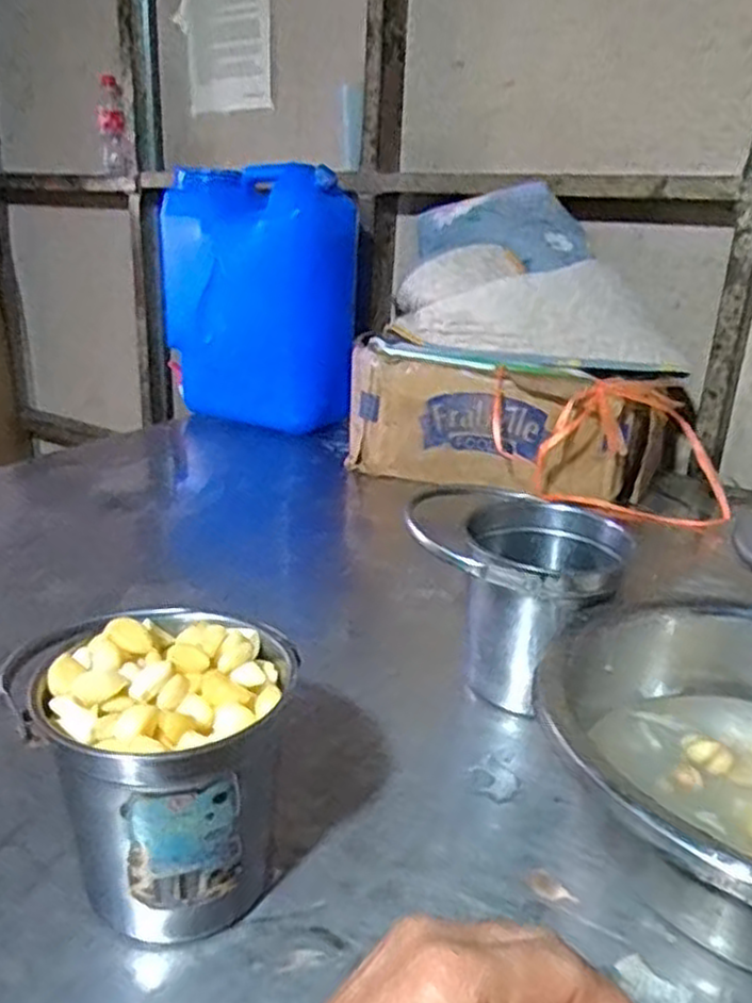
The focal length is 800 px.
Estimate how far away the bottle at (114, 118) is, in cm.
170.2
